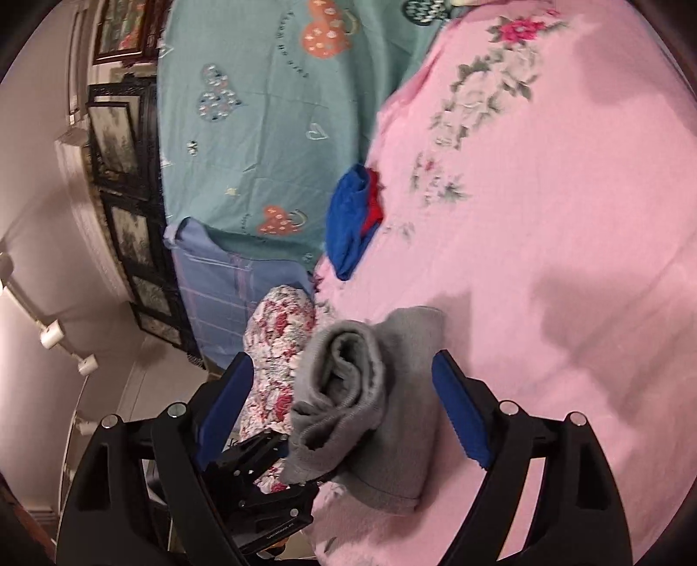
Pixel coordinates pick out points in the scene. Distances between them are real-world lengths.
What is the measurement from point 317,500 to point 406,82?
2.517ft

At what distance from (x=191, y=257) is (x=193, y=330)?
2.611 ft

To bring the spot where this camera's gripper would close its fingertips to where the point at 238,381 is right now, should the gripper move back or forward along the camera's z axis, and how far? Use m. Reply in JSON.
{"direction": "back", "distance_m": 0.036}

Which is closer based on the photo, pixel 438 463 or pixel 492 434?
pixel 492 434

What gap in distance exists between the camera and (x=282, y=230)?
840 mm

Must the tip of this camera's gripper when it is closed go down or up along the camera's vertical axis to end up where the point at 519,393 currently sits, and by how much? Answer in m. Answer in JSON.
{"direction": "down", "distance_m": 0.030}

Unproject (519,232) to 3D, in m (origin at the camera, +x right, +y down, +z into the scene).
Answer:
(0.129, -0.038, 0.167)

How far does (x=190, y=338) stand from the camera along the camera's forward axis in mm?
2027

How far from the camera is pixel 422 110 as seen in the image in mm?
384

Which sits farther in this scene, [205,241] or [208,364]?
[208,364]

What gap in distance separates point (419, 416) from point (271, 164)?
668mm

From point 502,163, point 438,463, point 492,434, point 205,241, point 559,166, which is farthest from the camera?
point 205,241

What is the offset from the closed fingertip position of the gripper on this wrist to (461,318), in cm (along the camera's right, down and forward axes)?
(9.7, -0.7, 8.2)

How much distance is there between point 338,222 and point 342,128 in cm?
22.1

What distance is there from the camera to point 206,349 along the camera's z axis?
67.21 inches

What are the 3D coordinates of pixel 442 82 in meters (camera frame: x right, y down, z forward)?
(0.157, -0.327, 0.323)

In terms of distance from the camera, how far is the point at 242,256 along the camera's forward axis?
0.896 metres

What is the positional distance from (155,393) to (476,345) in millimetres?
3081

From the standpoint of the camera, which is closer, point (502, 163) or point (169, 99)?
point (502, 163)

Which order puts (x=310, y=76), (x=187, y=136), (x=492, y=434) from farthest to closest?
(x=187, y=136) > (x=310, y=76) > (x=492, y=434)

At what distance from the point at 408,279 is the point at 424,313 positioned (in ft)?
0.409

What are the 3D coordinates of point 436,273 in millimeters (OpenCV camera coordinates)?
(97, -12, 274)

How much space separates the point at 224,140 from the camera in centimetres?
58.8

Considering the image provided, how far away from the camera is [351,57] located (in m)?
0.400

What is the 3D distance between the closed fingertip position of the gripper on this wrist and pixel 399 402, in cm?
8.1

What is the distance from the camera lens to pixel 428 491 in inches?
6.25

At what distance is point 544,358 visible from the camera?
119 millimetres
